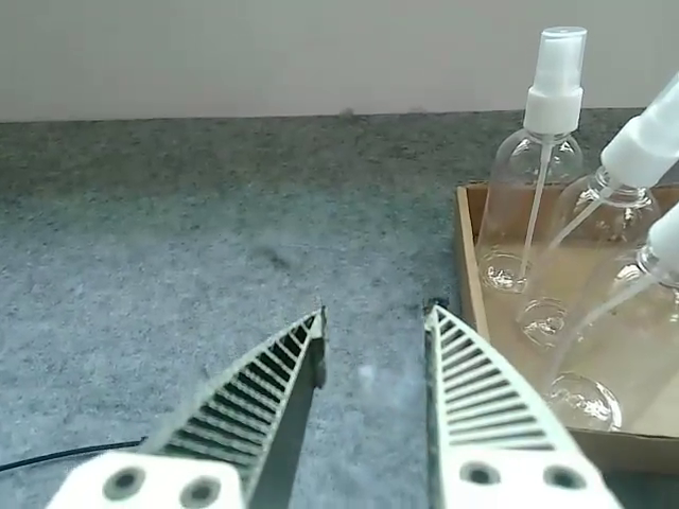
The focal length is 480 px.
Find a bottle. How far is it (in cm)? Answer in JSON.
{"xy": [541, 154], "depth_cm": 21.9}
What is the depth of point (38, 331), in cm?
27.9
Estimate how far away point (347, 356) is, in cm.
25.6
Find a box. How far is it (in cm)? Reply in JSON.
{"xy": [640, 451], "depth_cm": 18.9}
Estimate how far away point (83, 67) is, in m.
0.424
